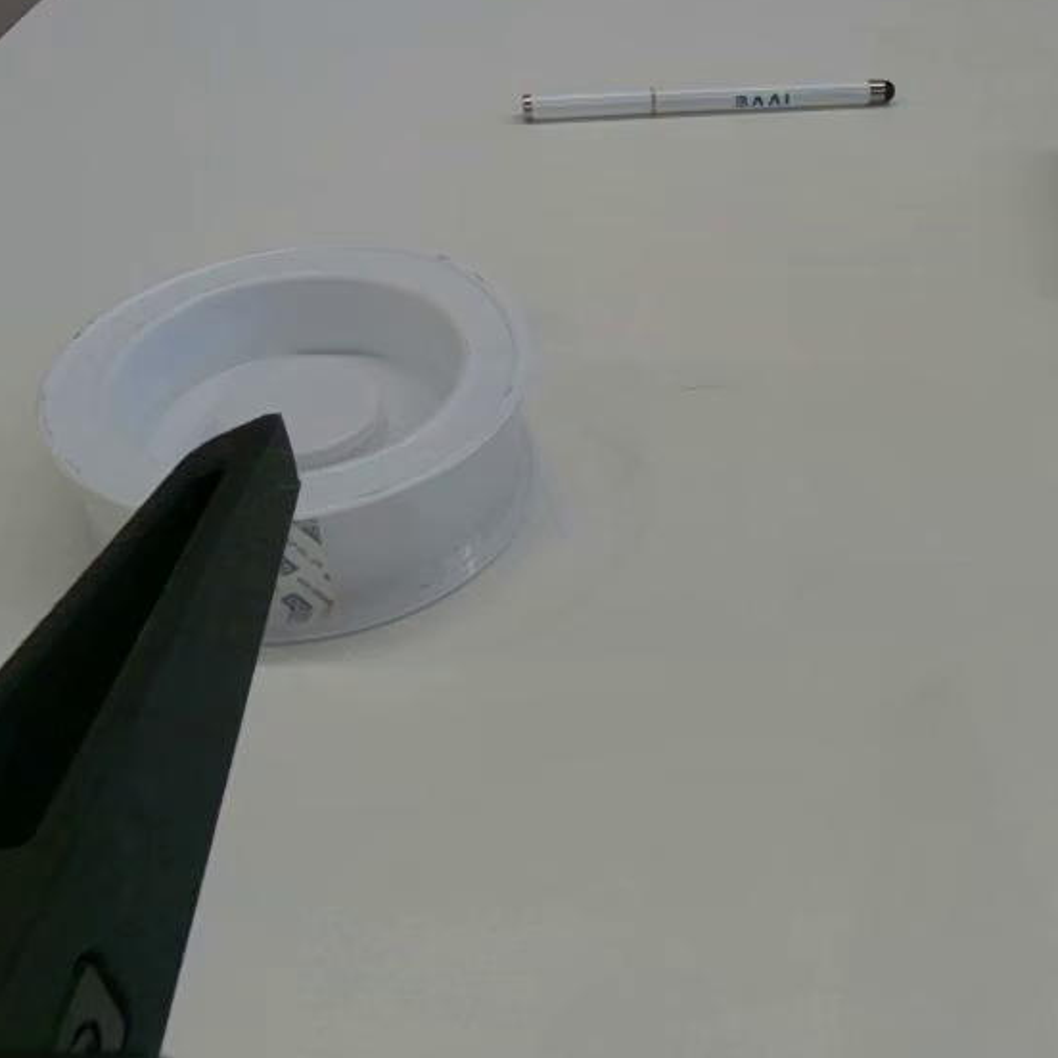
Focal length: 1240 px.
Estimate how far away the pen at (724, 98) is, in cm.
46.3
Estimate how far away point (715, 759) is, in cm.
23.7
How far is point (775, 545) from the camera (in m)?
0.282
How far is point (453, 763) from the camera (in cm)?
23.5
